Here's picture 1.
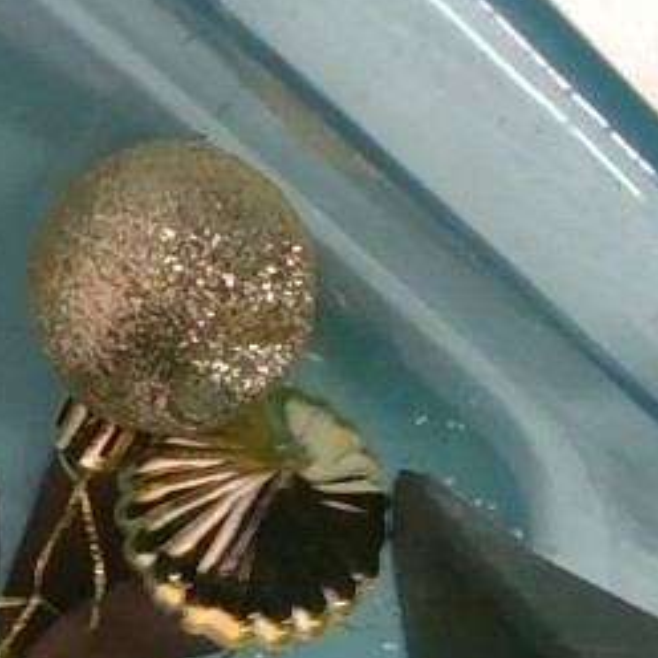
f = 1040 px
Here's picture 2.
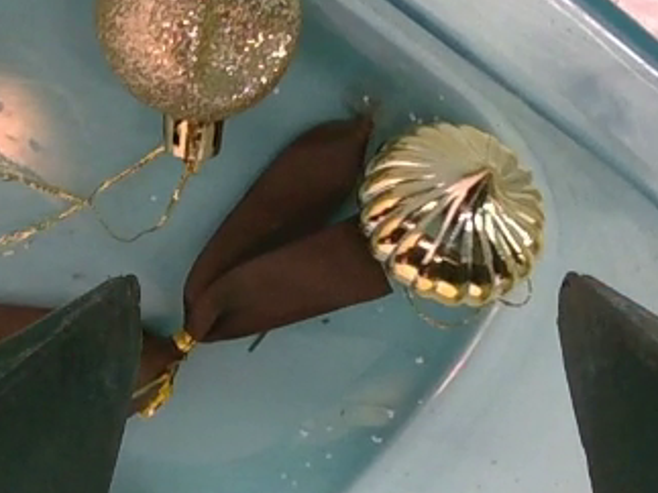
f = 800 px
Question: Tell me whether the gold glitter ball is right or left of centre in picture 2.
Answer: left

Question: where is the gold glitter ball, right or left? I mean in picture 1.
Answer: left

